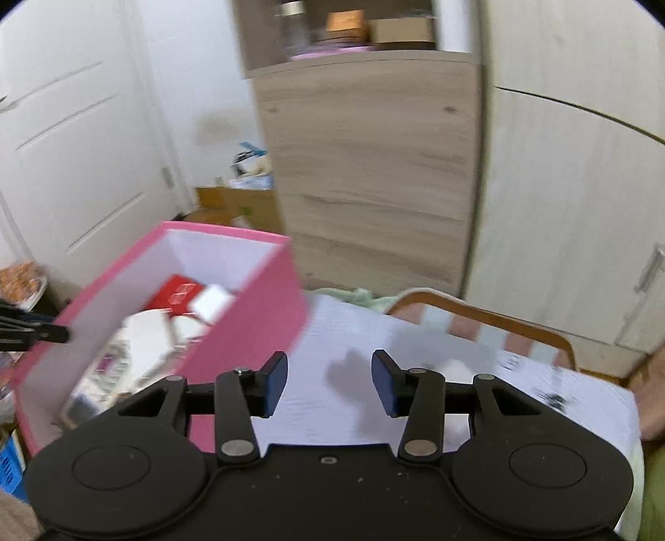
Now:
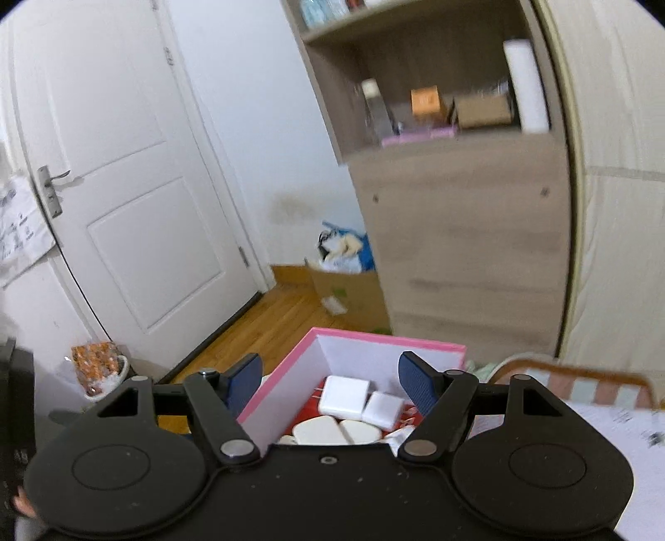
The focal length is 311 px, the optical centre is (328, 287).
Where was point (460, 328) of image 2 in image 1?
[357, 251]
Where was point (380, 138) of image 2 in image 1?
[292, 55]
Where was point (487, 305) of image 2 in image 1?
[383, 228]
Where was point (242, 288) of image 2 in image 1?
[162, 209]
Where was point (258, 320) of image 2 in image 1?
hidden
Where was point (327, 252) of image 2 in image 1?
[242, 172]
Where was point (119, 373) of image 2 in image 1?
[36, 294]
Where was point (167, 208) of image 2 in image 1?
[94, 128]
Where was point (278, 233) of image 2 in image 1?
[202, 155]
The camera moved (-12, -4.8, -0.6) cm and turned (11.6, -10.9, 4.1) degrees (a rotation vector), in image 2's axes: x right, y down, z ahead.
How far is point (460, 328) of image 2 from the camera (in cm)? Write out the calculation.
In image 1: (357, 251)
Lens distortion: too large to triangulate
Depth by eye ~ 70.3 cm
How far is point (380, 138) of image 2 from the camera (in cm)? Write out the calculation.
In image 1: (292, 55)
Lens distortion: too large to triangulate
Depth by eye ~ 72.1 cm
